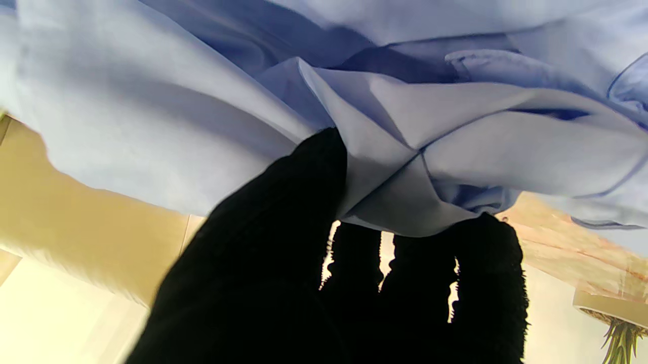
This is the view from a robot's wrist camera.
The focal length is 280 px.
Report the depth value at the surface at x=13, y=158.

48.4 cm.

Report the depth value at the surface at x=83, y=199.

48.1 cm.

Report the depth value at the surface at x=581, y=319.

48.3 cm.

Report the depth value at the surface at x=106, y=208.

48.2 cm.

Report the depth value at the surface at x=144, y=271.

46.5 cm.

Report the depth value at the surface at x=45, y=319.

45.2 cm.

